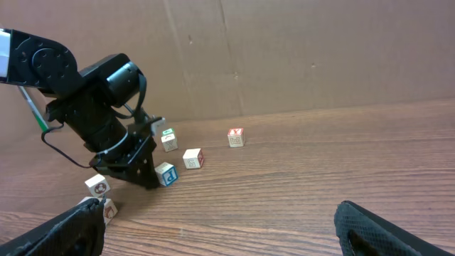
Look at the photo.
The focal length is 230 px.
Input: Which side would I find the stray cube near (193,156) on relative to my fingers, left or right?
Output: From what I can see, left.
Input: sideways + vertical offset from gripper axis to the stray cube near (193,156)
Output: To line the gripper up with the stray cube near (193,156) in its own frame, it should move 6.4 cm left and 16.8 cm down.
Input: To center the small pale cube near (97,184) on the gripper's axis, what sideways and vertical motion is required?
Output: Move the gripper 24.5 cm left and 20.8 cm down.
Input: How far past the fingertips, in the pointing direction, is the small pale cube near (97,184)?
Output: 27.5 cm ahead.
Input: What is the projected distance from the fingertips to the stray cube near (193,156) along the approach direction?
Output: That'd be 31.2 cm.
